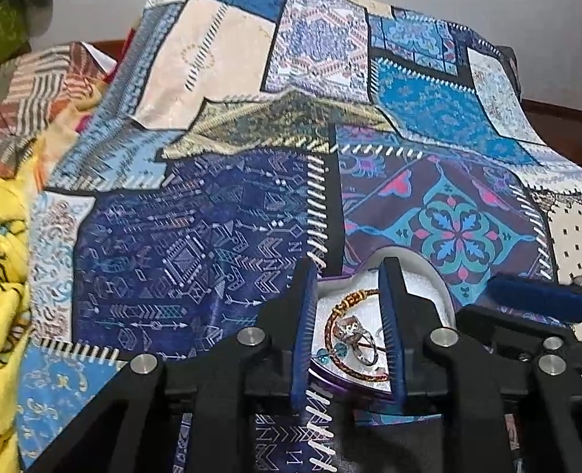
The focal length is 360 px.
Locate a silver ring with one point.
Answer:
(356, 336)

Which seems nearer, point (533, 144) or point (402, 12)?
point (533, 144)

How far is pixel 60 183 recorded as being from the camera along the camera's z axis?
29.7 centimetres

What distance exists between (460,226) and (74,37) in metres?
1.676

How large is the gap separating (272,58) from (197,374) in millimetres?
548

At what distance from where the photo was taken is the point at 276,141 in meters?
0.305

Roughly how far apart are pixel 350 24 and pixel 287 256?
54.8 centimetres

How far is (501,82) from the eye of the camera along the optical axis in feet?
1.996

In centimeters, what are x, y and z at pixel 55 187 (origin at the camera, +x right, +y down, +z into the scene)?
(-23.5, -3.6, 29.3)

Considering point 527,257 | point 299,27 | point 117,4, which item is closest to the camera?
point 527,257

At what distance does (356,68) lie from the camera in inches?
21.11

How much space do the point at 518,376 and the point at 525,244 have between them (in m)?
0.243

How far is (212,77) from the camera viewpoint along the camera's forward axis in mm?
467

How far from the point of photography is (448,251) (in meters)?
0.252

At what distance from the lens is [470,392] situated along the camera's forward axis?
0.061 metres

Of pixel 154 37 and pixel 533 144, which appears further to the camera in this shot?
pixel 533 144

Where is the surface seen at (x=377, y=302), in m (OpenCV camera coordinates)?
(0.048, 0.039, 0.199)

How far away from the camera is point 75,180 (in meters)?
0.300
